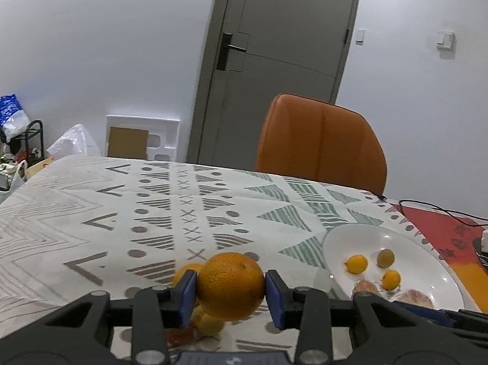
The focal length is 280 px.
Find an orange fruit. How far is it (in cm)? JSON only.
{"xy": [230, 280], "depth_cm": 12.7}
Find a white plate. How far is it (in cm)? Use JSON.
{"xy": [421, 271], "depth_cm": 31.6}
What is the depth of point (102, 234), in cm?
28.9
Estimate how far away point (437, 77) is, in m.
0.83
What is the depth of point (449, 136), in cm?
81.8
